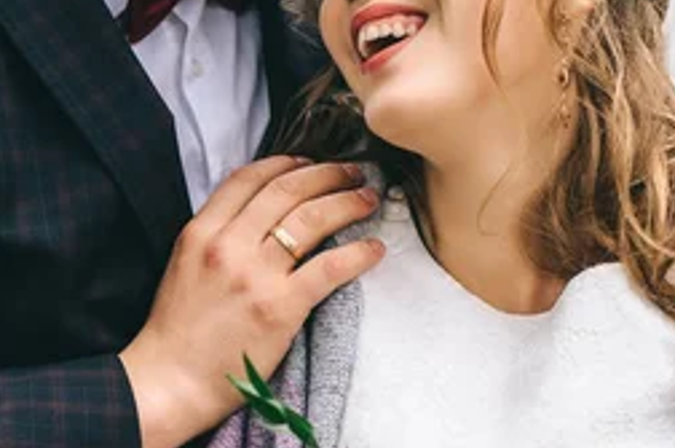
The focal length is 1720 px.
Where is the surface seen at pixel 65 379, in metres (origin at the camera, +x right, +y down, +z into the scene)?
(-0.26, 0.15, 1.60)

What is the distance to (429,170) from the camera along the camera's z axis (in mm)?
1860

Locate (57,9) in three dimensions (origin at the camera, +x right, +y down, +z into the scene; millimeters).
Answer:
(-279, -214, 1703)

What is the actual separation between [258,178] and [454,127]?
0.21 meters

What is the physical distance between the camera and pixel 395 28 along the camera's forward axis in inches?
66.5

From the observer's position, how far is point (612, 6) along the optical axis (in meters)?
1.83

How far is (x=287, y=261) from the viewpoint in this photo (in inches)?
67.6

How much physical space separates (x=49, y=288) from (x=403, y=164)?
17.7 inches

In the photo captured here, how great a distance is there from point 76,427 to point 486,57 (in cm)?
53

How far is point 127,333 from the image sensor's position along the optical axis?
172 cm

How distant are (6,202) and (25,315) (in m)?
0.11

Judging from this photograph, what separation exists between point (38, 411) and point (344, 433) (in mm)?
318

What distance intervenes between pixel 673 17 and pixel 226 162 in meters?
0.52

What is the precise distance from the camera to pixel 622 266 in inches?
68.8

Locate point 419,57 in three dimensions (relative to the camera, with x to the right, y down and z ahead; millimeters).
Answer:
(78, -160, 1671)

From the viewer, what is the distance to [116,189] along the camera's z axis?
5.51 feet

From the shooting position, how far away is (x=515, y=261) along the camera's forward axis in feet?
5.95

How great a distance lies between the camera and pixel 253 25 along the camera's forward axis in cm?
193
